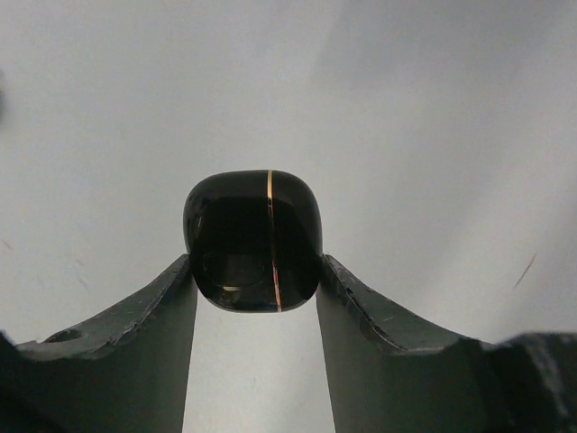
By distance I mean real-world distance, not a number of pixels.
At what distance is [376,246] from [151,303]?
18.6 cm

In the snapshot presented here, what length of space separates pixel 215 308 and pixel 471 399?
0.22m

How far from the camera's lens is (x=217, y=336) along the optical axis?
258 mm

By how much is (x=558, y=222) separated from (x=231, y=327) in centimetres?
22.3

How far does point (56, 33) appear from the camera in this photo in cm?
22.0

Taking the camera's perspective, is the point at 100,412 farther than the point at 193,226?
No

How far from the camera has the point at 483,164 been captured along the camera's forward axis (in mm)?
250

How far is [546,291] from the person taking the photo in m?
0.27

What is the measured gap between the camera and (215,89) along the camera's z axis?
0.762 ft

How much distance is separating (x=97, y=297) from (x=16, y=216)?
2.90 inches

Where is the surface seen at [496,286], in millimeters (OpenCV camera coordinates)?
(136, 46, 264)

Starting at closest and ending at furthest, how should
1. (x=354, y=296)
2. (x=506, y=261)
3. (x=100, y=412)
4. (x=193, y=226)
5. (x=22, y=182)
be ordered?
(x=100, y=412)
(x=354, y=296)
(x=193, y=226)
(x=22, y=182)
(x=506, y=261)

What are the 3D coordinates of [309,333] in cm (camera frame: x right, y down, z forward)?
(1.4, 7.9, 26.2)

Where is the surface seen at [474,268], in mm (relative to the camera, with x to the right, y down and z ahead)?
(121, 34, 261)

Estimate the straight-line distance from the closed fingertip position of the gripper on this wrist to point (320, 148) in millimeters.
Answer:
115

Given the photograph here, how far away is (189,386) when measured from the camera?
26.4 centimetres

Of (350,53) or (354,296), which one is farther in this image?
(350,53)

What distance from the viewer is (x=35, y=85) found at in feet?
0.74

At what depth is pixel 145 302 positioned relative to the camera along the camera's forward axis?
93mm

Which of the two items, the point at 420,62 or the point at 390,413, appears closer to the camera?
the point at 390,413

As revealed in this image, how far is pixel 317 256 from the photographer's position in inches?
5.05

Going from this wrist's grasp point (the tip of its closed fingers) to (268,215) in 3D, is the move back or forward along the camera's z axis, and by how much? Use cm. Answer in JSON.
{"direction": "back", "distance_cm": 3.0}

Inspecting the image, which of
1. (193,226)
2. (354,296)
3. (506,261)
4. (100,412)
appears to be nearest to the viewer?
(100,412)

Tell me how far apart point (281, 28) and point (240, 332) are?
19.4 cm

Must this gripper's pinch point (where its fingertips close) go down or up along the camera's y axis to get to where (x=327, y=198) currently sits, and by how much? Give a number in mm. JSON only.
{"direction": "up", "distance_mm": 29}

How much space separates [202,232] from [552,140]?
0.772ft

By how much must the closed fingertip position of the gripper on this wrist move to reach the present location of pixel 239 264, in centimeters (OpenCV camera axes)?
(-0.4, -0.2, -2.6)
